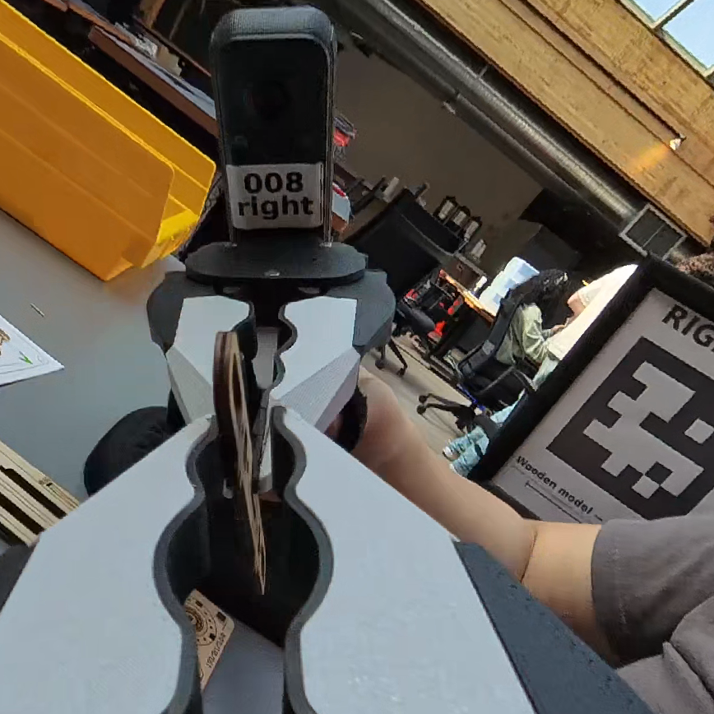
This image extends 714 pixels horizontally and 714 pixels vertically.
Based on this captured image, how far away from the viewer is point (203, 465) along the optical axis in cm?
11.3

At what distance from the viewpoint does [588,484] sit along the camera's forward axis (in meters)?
0.771

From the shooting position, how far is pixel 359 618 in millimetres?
79

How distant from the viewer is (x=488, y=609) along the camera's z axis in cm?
8.3

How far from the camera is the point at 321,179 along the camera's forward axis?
287 mm

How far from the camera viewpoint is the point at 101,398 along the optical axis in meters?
0.354

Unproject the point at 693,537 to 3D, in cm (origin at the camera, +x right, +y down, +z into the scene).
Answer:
(19.1, 11.3, 40.8)

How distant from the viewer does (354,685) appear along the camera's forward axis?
6.9 cm

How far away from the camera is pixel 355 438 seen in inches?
9.39

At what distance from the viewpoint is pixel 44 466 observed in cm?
26.9
